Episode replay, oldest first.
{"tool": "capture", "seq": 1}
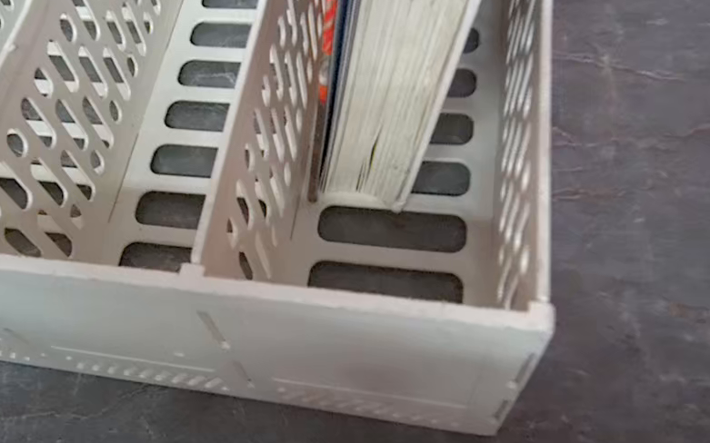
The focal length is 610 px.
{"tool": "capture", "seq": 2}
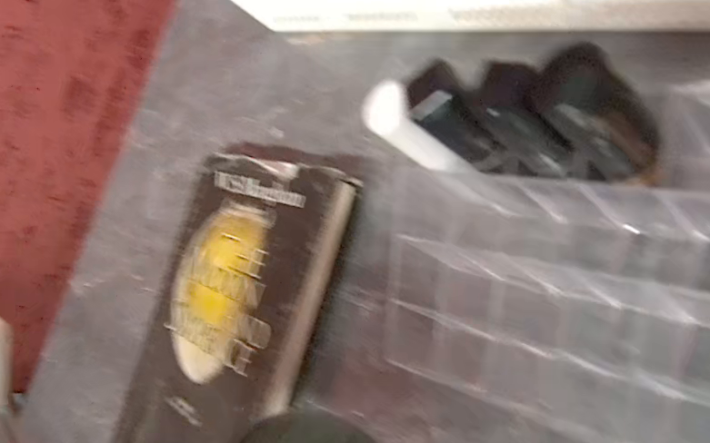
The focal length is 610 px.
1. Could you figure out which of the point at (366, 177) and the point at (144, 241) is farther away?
point at (144, 241)
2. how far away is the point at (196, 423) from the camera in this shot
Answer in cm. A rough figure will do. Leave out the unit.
36
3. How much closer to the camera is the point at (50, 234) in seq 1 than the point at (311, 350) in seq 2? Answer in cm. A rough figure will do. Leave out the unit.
12
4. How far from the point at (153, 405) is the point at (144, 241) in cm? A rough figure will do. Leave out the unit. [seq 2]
15
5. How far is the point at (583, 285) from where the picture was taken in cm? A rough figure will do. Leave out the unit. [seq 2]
25
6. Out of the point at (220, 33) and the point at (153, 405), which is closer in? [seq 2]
point at (153, 405)
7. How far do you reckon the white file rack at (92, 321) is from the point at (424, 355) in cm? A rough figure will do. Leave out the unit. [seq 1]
9
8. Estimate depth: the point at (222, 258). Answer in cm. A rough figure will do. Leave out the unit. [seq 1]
16
